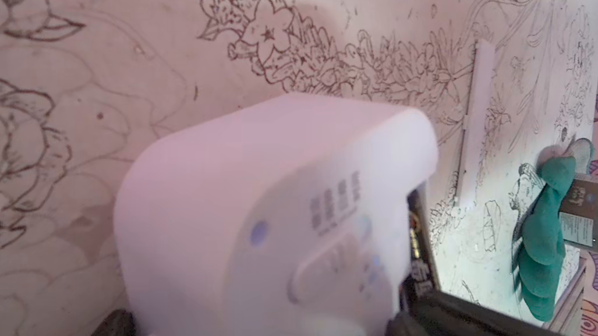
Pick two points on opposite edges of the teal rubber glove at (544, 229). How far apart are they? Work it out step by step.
Real span ≈ 13.0 cm
Edges: (529, 310), (559, 157)
Span in the image = √((559 − 529)² + (310 − 157)²) = 156 px
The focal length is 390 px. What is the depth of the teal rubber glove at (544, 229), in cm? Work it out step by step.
Distance = focal length × real span ÷ span in the image = 390 × 13.0 ÷ 156 = 32.5 cm
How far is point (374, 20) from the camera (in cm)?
16.3
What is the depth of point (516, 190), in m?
0.317
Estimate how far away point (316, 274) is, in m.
0.075
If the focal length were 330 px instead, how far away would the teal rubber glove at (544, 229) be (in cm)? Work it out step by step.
Distance = focal length × real span ÷ span in the image = 330 × 13.0 ÷ 156 = 27.5 cm
